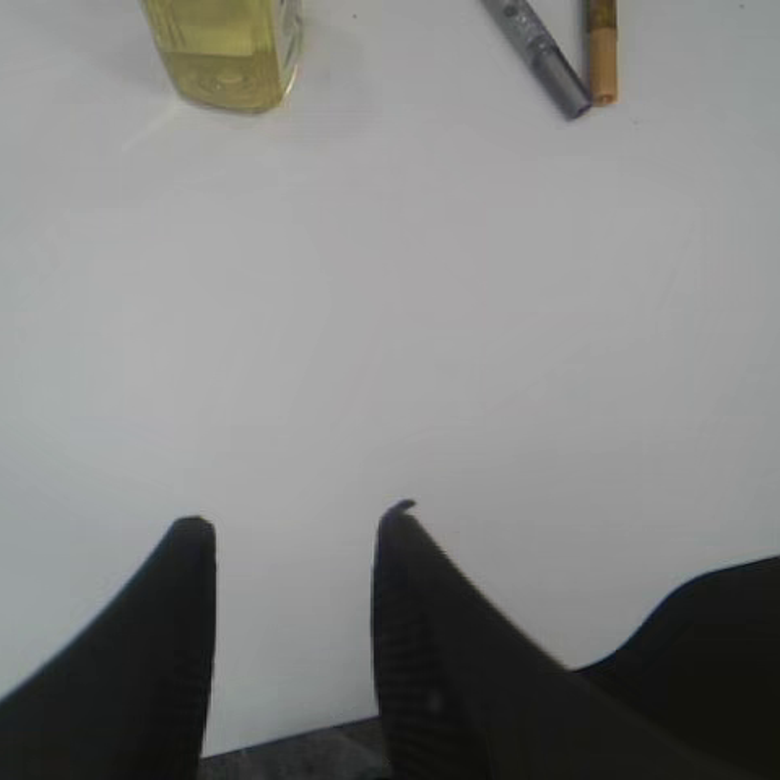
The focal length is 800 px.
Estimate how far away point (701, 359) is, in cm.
35.6
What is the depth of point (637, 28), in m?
0.385
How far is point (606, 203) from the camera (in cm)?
37.1
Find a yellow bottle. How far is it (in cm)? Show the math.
Position in the image: (225, 49)
Edges: (160, 56), (299, 56)
Apparent size = 299 - 160 = 139 px
True size ≈ 6.5 cm
Distance = focal length * true size / apparent size = 800 * 6.5 / 139 = 37.4 cm
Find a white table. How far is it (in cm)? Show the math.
Position in the image: (247, 325)
Edges: (277, 111), (277, 735)
Apparent size = 735 - 111 = 624 px
True size ≈ 28.3 cm
Distance = focal length * true size / apparent size = 800 * 28.3 / 624 = 36.3 cm
